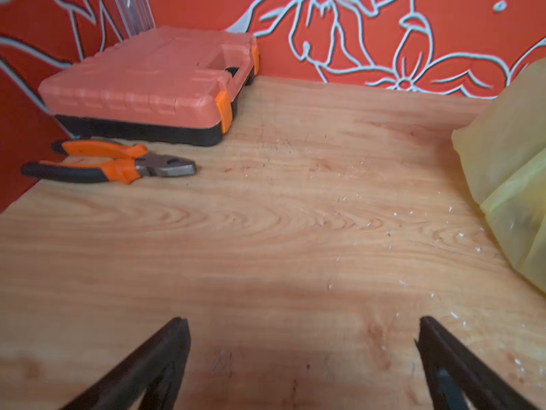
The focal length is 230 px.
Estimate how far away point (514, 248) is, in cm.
20.0
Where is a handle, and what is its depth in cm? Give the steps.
Position in the image: (81, 147)
Edges: (51, 145), (148, 152)
Apparent size = sqrt((148 - 51)^2 + (152 - 145)^2) = 97 px
Actual size: about 10.9 cm
Distance = focal length * actual size / apparent size = 230 * 10.9 / 97 = 25.8 cm
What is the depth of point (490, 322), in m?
0.170
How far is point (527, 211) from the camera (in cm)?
18.9
